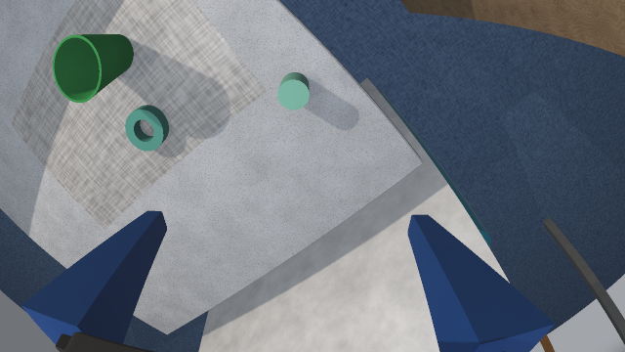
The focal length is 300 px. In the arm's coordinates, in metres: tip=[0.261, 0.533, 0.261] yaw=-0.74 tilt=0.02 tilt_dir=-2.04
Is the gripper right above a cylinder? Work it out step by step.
Cylinder: pixel (294, 91)
Where the gripper would land: (298, 86)
Error right in the image ≈ -0.004 m
Error up in the image ≈ -0.005 m
Image right, in the arm's axes = (cos(yaw), sin(yaw)) = (cos(-0.74), sin(-0.74)) = (0.738, -0.674)
Image up, in the arm's axes = (-sin(yaw), cos(yaw)) = (0.674, 0.738)
Move = error right * image right + error up * image up = -0.004 * (0.738, -0.674) + (-0.005) * (0.674, 0.738) = (-0.006, -0.001) m
Target = tip + move = (0.261, 0.533) + (-0.006, -0.001) = (0.255, 0.532) m
Length of the move = sqrt((-0.006)^2 + (-0.001)^2) = 0.006 m
Lined up (within 0.02 m)? 0.006 < 0.02, so yes
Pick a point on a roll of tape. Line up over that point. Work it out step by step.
Roll of tape: pixel (138, 132)
Where the gripper would land: (298, 86)
Error right in the image ≈ -0.222 m
Error up in the image ≈ -0.061 m
Image right, in the arm's axes = (cos(yaw), sin(yaw)) = (cos(-0.74), sin(-0.74)) = (0.738, -0.674)
Image up, in the arm's axes = (-sin(yaw), cos(yaw)) = (0.674, 0.738)
Move = error right * image right + error up * image up = -0.222 * (0.738, -0.674) + (-0.061) * (0.674, 0.738) = (-0.205, 0.105) m
Target = tip + move = (0.261, 0.533) + (-0.205, 0.105) = (0.056, 0.638) m
Length of the move = sqrt((-0.205)^2 + 0.105^2) = 0.230 m
Lined up to begin with (within 0.02 m)? 0.230 >= 0.02, so no
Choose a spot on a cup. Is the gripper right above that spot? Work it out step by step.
Cup: pixel (84, 64)
Where the gripper would land: (298, 86)
Error right in the image ≈ -0.269 m
Error up in the image ≈ 0.047 m
Image right, in the arm's axes = (cos(yaw), sin(yaw)) = (cos(-0.74), sin(-0.74)) = (0.738, -0.674)
Image up, in the arm's axes = (-sin(yaw), cos(yaw)) = (0.674, 0.738)
Move = error right * image right + error up * image up = -0.269 * (0.738, -0.674) + 0.047 * (0.674, 0.738) = (-0.167, 0.216) m
Target = tip + move = (0.261, 0.533) + (-0.167, 0.216) = (0.094, 0.749) m
Length of the move = sqrt((-0.167)^2 + 0.216^2) = 0.273 m
Lined up (within 0.02 m)? 0.273 >= 0.02, so no
